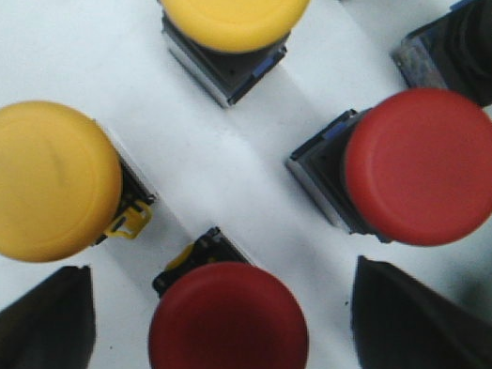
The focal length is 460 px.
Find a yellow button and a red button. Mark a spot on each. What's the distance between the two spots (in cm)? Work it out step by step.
Yellow button: pixel (39, 179), depth ≈ 10.7 cm
Red button: pixel (230, 334), depth ≈ 10.9 cm
Offset across the image ≈ 5.7 cm
Depth offset = 10.9 − 10.7 = 0.2 cm
Total distance = √(offset across the image² + depth offset²) = √(5.7² + 0.2²) = 5.7 cm
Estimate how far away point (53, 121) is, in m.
0.108
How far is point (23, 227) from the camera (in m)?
0.107
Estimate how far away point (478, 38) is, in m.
0.135
